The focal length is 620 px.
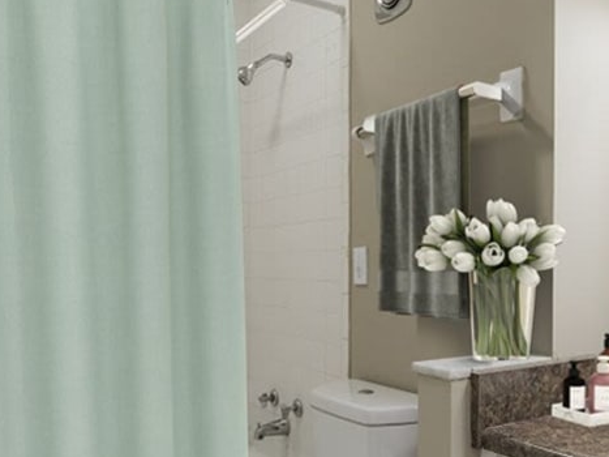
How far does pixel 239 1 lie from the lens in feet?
9.89

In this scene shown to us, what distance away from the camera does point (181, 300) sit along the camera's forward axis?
1830 mm

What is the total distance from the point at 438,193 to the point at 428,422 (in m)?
0.61

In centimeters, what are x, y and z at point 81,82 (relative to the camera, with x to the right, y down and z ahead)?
(-55, -37, 172)

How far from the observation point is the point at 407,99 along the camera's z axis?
1920mm

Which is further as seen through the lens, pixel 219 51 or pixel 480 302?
pixel 219 51

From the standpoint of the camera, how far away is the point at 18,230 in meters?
1.65

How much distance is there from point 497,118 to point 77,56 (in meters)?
1.08

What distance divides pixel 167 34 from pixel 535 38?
1.02 metres

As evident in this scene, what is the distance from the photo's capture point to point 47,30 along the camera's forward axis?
168cm

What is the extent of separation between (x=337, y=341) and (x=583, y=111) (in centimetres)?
122

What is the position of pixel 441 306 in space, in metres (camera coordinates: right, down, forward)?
(0.36, 0.20, 1.57)

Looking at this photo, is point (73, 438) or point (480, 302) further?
point (73, 438)

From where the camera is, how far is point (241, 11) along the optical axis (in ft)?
9.91

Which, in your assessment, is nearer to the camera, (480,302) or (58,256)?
(480,302)

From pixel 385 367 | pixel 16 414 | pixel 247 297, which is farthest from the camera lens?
pixel 247 297

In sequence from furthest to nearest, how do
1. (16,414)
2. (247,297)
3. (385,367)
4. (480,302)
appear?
1. (247,297)
2. (385,367)
3. (16,414)
4. (480,302)

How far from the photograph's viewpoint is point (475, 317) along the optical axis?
1353 mm

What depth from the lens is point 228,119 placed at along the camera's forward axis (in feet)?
6.11

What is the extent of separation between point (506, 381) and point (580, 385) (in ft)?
0.57

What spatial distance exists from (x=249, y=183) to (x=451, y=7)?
1421mm

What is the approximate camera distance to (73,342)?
1.65 m

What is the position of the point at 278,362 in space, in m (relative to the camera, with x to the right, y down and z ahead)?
(-0.10, 0.56, 2.64)
